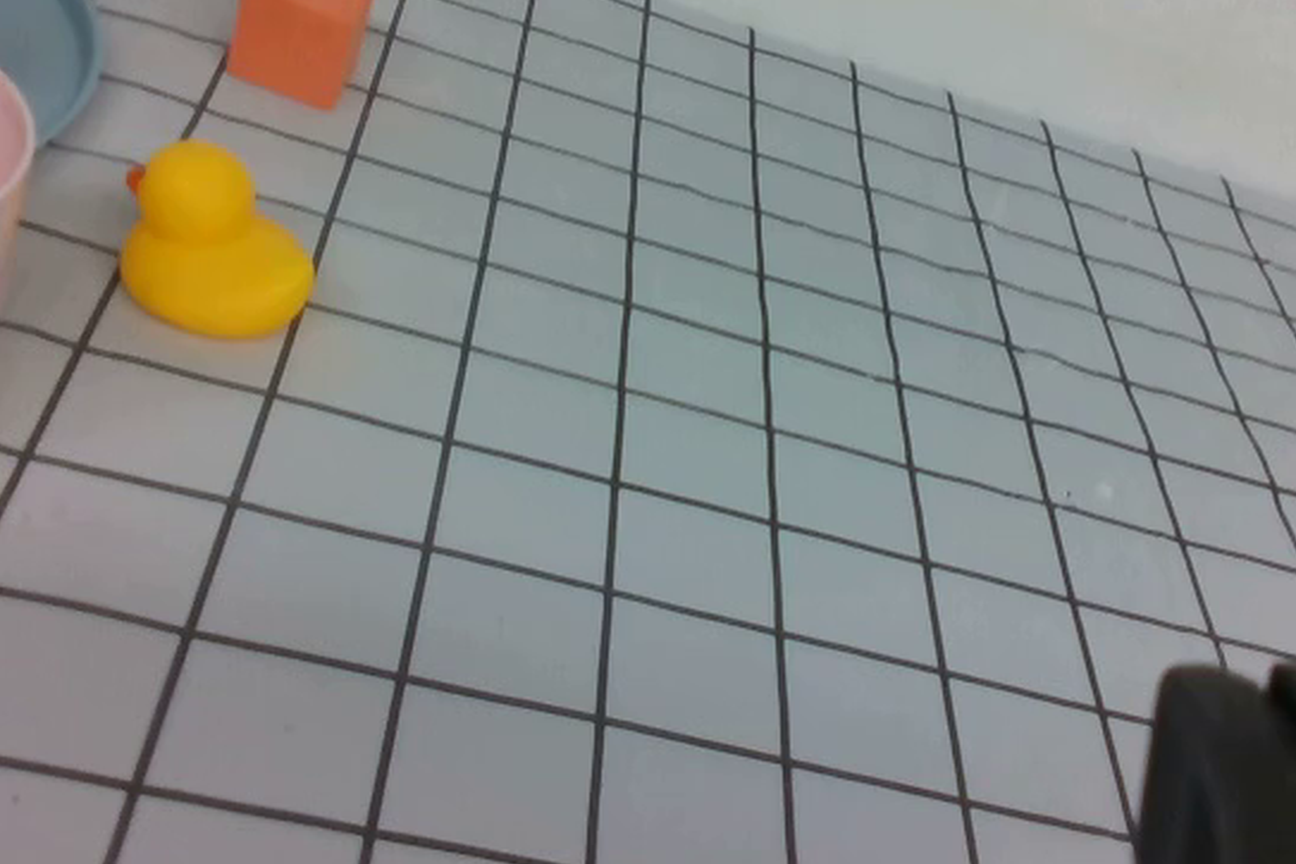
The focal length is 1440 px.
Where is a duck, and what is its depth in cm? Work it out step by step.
Location: (211, 247)
Endpoints: (135, 223), (310, 262)
Size in the image = √((310 − 135)² + (262 − 223)²) = 179 px
Real size ≈ 4.6 cm
Distance = focal length × real size ÷ size in the image = 1440 × 4.6 ÷ 179 = 37.0 cm
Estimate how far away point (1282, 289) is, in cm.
63.8
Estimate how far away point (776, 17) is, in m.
0.623
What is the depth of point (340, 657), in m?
0.328
